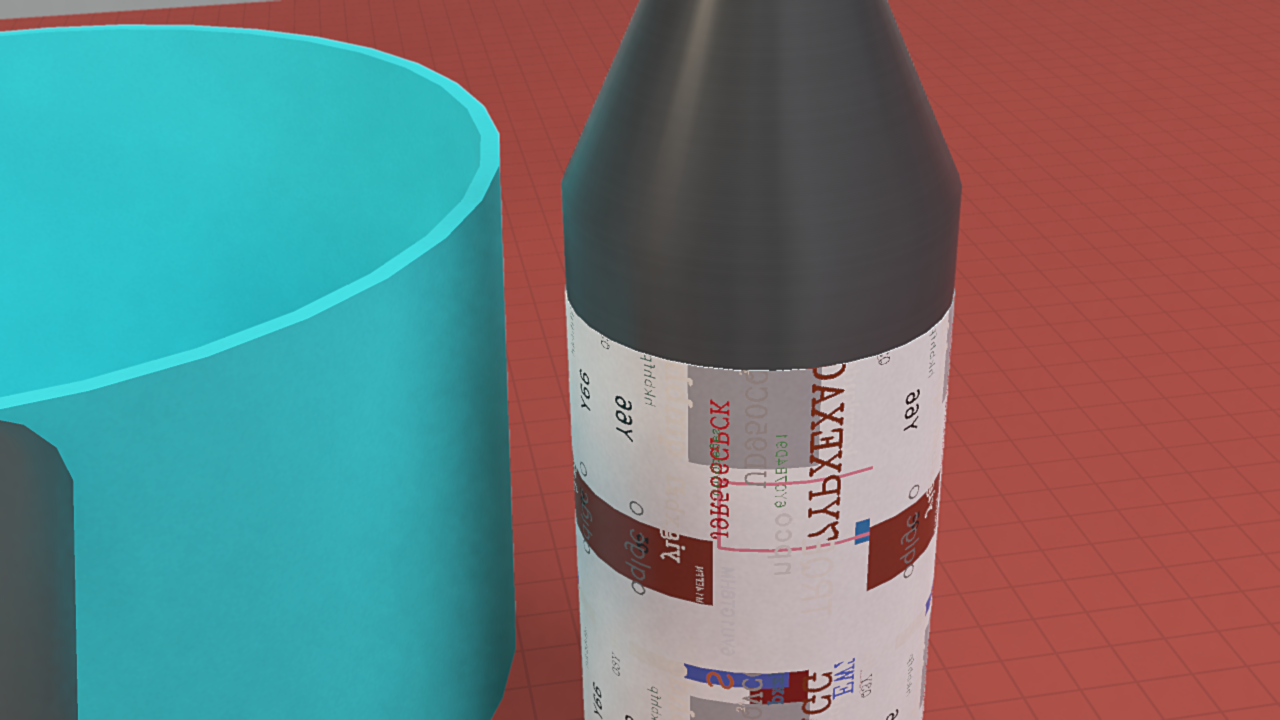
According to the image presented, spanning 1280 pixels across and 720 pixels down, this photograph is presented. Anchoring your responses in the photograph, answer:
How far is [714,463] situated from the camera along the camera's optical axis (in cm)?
21.0

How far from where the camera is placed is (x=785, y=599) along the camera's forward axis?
21.9 centimetres

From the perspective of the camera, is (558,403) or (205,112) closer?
(205,112)

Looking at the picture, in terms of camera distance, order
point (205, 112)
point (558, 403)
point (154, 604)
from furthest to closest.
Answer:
point (558, 403)
point (205, 112)
point (154, 604)

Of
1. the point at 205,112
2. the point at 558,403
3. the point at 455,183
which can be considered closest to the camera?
the point at 455,183

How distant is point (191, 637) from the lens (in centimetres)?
21.6

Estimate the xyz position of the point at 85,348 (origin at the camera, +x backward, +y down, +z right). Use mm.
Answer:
(-362, -3, -123)

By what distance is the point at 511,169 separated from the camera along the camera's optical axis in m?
0.524

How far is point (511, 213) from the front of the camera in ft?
1.610

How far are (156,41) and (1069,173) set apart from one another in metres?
0.294

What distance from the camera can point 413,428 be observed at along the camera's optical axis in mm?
235

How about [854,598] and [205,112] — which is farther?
[205,112]

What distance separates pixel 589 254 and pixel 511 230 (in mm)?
273

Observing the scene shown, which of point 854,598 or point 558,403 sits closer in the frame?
point 854,598

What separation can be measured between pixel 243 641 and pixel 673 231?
83 millimetres

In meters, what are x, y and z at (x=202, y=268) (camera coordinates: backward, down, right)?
(-0.354, -0.020, -0.095)

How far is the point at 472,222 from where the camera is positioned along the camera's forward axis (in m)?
0.242

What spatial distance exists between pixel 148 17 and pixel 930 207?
563 mm

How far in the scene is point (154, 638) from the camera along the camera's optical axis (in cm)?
21.3

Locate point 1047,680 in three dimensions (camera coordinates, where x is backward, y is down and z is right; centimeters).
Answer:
(-29.1, 5.7, 7.3)

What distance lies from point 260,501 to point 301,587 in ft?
0.055

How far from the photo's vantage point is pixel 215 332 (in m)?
0.361

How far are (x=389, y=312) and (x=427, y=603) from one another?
0.170ft
